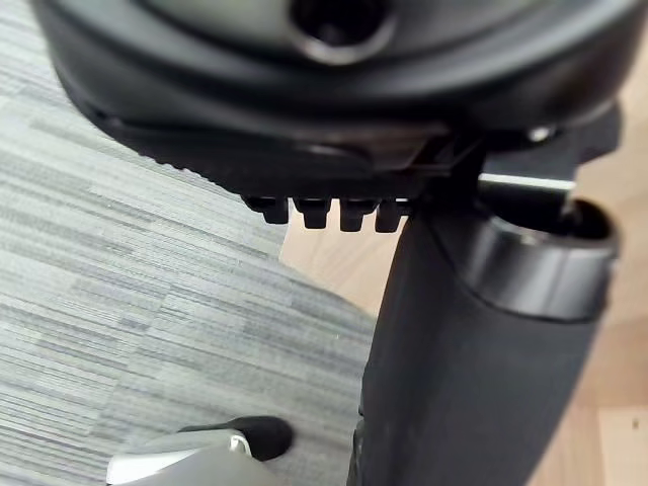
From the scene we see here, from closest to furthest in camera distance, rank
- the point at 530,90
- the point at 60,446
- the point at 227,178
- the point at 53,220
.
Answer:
the point at 530,90 < the point at 227,178 < the point at 60,446 < the point at 53,220

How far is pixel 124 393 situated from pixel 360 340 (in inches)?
16.63

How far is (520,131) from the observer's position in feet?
0.16

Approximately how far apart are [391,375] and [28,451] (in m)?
0.64

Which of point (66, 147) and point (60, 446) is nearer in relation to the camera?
point (60, 446)

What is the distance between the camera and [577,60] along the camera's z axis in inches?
1.65

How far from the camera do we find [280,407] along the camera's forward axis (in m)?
0.54

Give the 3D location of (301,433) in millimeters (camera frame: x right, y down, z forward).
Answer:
(-63, 313, 536)

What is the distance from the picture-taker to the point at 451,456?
0.199ft

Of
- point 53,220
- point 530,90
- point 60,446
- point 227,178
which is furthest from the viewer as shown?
point 53,220

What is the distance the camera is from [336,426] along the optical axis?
558 millimetres

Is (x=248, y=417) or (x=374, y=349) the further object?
(x=248, y=417)

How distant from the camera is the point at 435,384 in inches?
2.34

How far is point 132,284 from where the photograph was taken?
1.796 ft

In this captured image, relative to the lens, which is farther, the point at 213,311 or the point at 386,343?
the point at 213,311

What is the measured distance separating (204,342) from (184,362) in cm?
4.3

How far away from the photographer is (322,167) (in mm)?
58

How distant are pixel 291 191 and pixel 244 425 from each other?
537 mm

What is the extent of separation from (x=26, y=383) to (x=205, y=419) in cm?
27.4

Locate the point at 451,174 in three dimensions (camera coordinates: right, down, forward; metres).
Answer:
(0.022, -0.016, 0.058)

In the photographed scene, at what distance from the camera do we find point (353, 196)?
7.1cm

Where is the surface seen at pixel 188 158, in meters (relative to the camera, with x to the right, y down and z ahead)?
(-0.028, -0.019, 0.057)

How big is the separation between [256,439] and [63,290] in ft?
1.36
